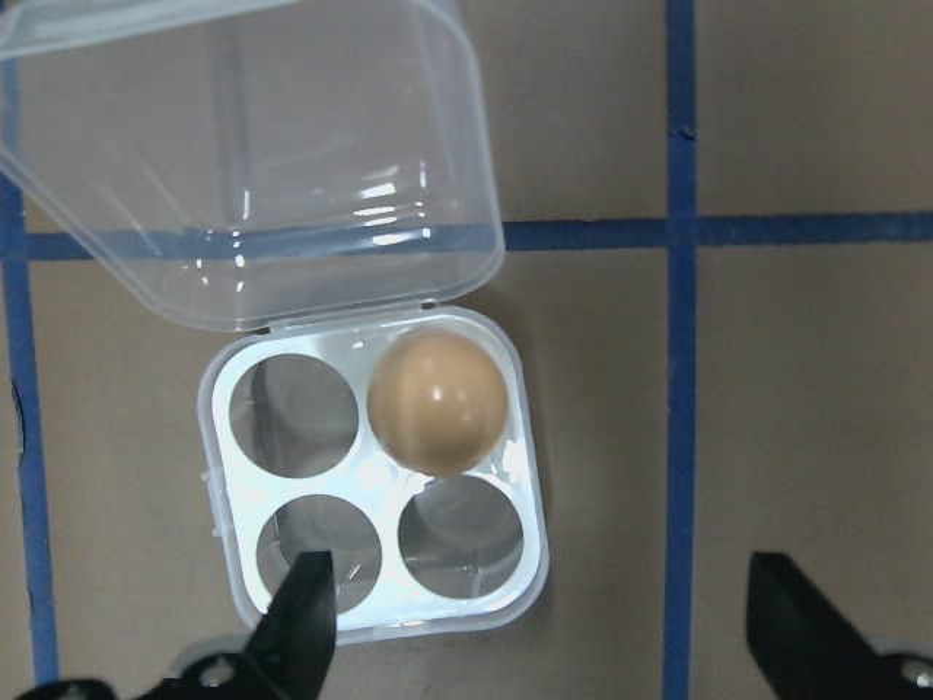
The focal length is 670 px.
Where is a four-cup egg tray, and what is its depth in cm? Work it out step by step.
Pixel: (435, 554)
Edge pixels: (211, 500), (534, 456)
Apparent size = √((534 − 211)² + (500 − 456)²) = 326 px
True size ≈ 10.7 cm
Depth = focal length × true size / apparent size = 670 × 10.7 / 326 = 22.0 cm
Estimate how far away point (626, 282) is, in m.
0.234
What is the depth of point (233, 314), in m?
0.236
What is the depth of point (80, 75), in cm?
22.8
